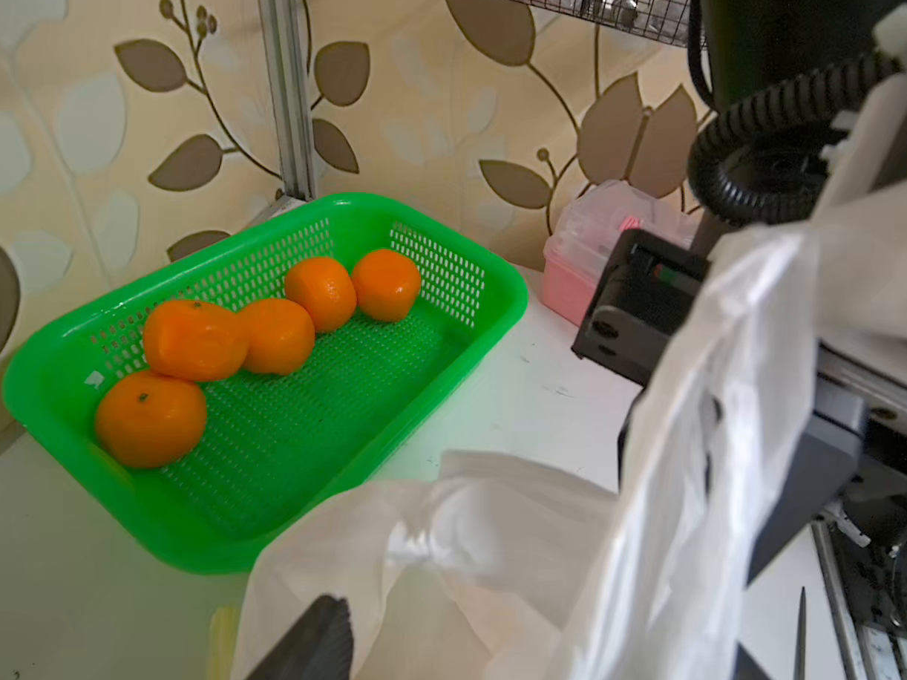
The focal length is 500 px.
whats the distance gripper tips -> the orange at pixel x=151, y=418
In millimetres, please. Roughly is fine. Reply in plain English.
Something like 403 mm.
how far is the hand from the white bag at pixel x=596, y=618 at the finger tips
In millimetres, please. Roughly is fine. Reply in plain English.
Around 21 mm, I'd say.
Align with the green basket at pixel x=299, y=436: left or right? Reply in plain English.
Looks like left.
Determine the axial distance between the fingertips and the green basket at pixel x=299, y=436. In millimetres, please. Roughly is fine. Reply in plain English.
It's 305 mm.
